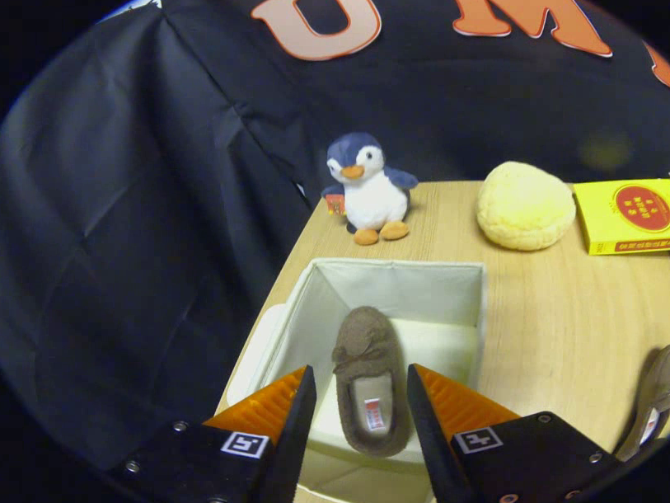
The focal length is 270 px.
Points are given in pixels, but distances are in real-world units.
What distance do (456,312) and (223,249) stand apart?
2.569ft

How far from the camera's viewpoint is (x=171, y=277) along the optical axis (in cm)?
69.1

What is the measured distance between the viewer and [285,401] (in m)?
0.105

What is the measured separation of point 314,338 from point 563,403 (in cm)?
34.2

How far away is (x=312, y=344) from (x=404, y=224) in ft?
0.975

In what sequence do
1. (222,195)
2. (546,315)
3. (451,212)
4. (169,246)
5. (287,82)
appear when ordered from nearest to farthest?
(546,315)
(451,212)
(287,82)
(169,246)
(222,195)

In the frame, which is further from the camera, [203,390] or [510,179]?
[203,390]

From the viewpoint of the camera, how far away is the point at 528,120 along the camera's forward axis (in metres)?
0.397

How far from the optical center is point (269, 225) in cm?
93.5

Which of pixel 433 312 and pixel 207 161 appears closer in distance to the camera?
pixel 433 312

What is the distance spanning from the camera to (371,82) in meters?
0.515

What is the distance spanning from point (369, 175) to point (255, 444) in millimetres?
435

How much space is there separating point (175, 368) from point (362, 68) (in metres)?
1.053

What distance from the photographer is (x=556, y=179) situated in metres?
0.317

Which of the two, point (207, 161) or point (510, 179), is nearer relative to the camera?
point (510, 179)

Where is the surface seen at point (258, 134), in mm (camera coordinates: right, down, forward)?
(-255, -432, 781)

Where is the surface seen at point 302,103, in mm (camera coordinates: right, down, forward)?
(-104, -484, 663)

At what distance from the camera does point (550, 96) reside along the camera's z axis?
1.038 feet

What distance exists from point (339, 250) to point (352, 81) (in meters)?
0.470

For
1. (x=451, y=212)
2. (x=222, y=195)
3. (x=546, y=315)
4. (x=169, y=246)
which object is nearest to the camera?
(x=546, y=315)

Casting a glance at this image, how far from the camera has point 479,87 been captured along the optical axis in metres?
0.400

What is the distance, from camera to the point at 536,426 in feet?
0.175

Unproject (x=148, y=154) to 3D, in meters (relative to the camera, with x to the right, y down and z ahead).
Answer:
(-0.550, -0.325, 0.603)
